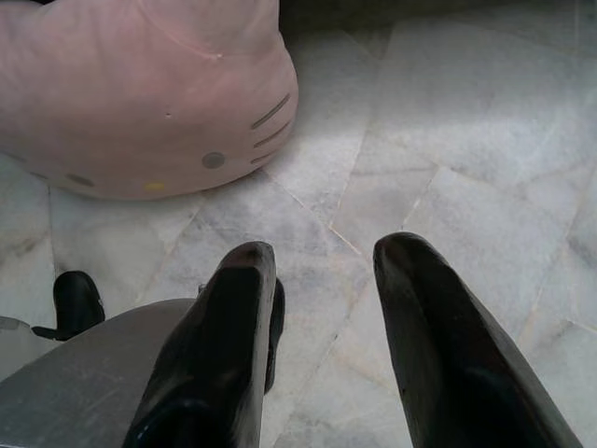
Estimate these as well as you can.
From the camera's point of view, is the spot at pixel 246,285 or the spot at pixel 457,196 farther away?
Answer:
the spot at pixel 457,196
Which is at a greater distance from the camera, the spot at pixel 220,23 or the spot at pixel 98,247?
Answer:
the spot at pixel 98,247
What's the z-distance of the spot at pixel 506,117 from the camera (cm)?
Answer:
66.1 centimetres
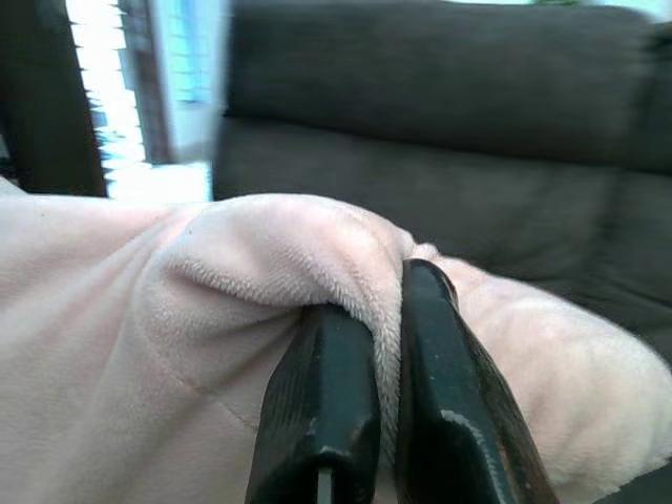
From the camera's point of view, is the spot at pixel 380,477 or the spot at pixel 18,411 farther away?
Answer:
the spot at pixel 18,411
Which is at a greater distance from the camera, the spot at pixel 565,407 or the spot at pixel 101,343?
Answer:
the spot at pixel 101,343
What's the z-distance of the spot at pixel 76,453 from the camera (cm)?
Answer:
8.8 centimetres
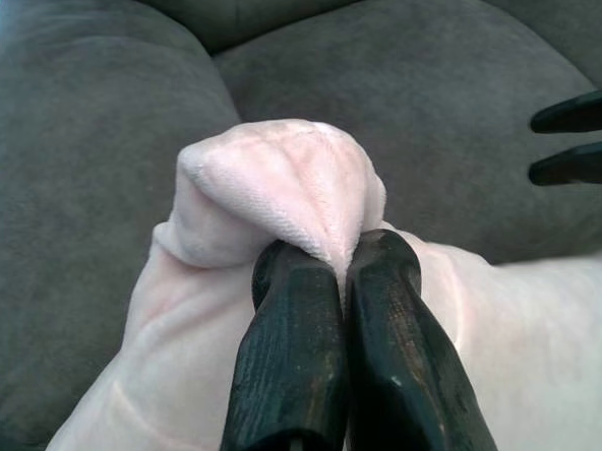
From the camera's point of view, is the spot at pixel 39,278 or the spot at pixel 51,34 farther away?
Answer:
the spot at pixel 51,34
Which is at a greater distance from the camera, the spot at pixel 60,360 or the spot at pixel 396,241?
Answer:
the spot at pixel 60,360
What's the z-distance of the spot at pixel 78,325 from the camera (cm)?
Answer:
27.8 centimetres
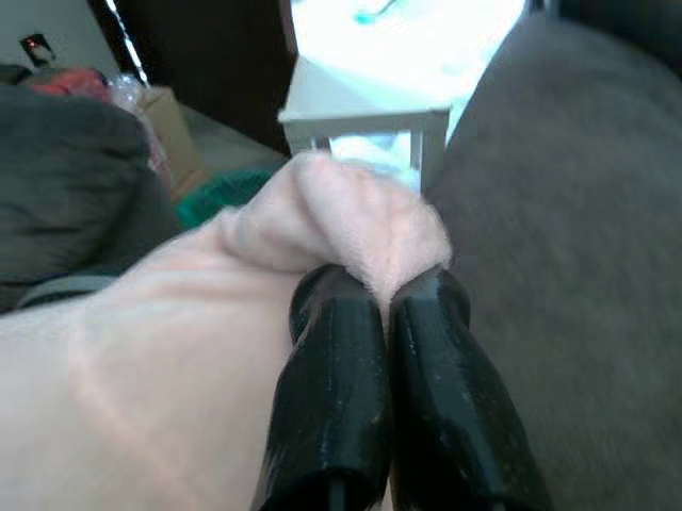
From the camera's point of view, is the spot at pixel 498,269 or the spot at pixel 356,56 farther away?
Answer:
the spot at pixel 356,56
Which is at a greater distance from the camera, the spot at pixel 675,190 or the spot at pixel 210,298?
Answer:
the spot at pixel 675,190
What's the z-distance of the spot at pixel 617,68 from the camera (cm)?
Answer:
44.9 centimetres
